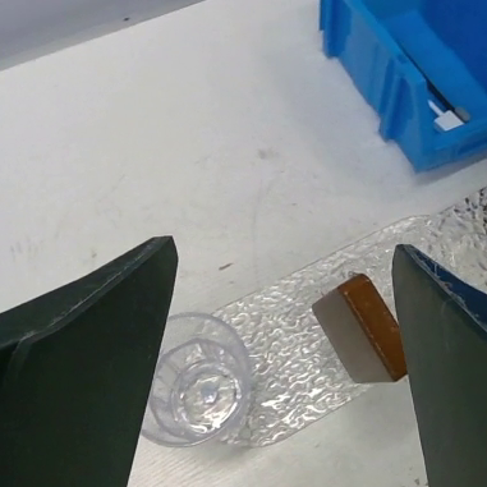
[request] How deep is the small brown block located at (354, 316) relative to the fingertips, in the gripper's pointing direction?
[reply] 4.2 cm
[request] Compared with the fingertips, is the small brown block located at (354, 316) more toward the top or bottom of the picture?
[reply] Bottom
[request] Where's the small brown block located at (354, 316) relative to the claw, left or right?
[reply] Right
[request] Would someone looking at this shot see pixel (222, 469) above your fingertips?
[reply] No
